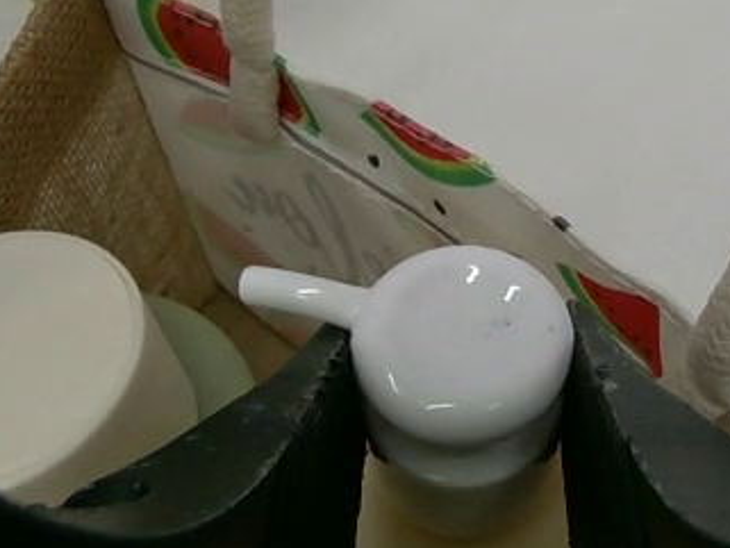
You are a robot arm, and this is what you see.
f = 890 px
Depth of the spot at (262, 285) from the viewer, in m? 0.136 meters
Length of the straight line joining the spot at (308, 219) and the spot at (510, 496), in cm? 10.8 centimeters
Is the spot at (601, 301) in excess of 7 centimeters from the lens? Yes
